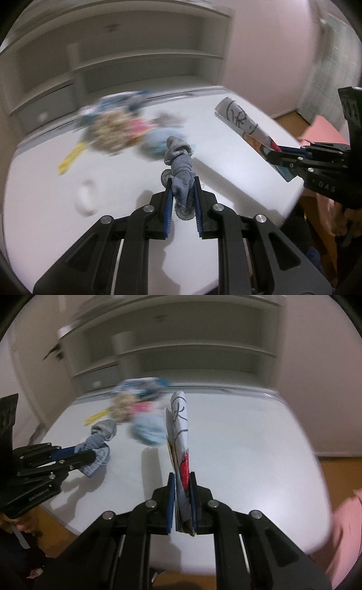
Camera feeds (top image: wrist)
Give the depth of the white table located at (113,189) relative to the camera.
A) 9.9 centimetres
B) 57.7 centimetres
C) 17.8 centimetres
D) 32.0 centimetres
C) 17.8 centimetres
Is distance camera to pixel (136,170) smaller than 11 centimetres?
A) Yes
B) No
B) No
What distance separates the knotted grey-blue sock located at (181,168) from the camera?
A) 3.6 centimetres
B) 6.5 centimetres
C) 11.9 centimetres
C) 11.9 centimetres
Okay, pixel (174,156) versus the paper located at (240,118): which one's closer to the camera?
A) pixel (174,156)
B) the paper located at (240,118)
A) pixel (174,156)
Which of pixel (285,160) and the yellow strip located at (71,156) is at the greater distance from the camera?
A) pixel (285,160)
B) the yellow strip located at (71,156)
B) the yellow strip located at (71,156)
